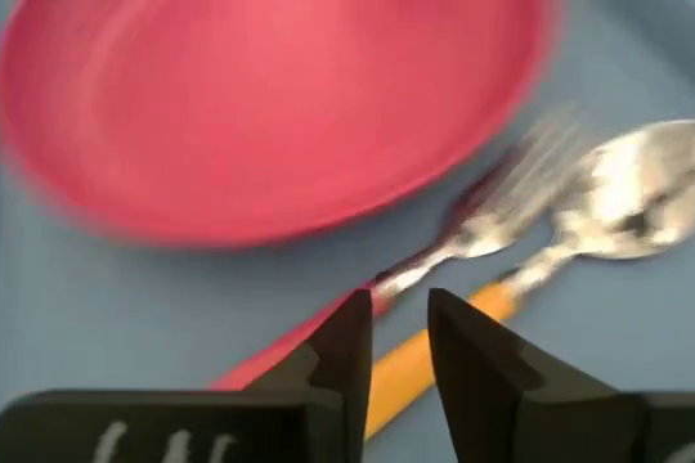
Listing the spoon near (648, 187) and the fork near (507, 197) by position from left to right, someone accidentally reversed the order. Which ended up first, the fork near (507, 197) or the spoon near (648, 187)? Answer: The spoon.
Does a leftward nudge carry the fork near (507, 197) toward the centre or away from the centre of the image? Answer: Toward the centre.
